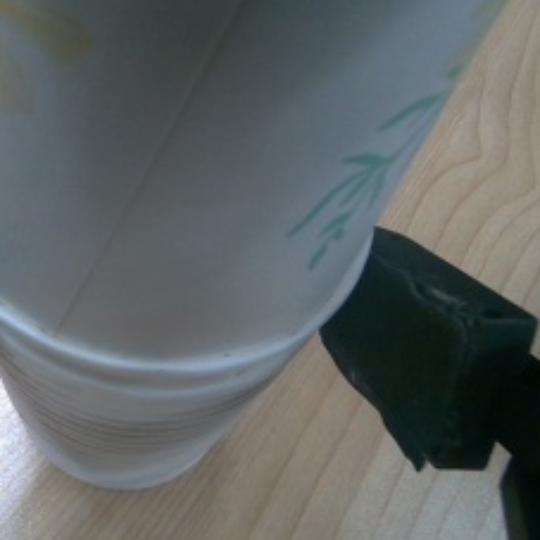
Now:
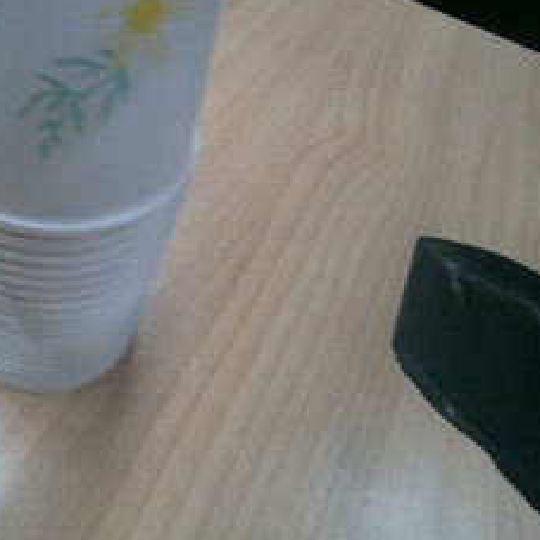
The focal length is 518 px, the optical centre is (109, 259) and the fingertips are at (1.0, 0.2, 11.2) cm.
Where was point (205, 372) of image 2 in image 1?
[313, 468]
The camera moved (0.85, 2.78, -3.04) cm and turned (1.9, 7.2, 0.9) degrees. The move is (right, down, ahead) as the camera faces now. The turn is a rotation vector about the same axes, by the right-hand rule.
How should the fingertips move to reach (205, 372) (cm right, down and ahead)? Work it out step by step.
In image 1: (313, 468)
Lens distortion: small
Without the rotation = (313, 468) rotated by (-1.9, -7.2, -0.9) degrees = (246, 477)
Shift in y = 477 - 372 = 105 px
Pixels from centre = 477 - 259 = 218 px
Depth = (focal length · move down - pixels from centre · move ahead) / shift = (518 · 2.78 - 218 · (-3.04)) / 105 = (1440.04 - (-662.72)) / 105 = 2102.76 / 105 = 20.0 cm
Right of the camera = (x - centre x) · depth / focal length = (205 - 109) · 20.0 / 518 = 3.7 cm
Down from the camera = (y - centre y) · depth / focal length = (372 - 259) · 20.0 / 518 = 4.4 cm
From the fingertips = (right, down, depth) - fingertips = (3.7, 4.4, 20.0) - (1.0, 0.2, 11.2) = (2.7, 4.2, 8.8) cm
Between the fingers? no
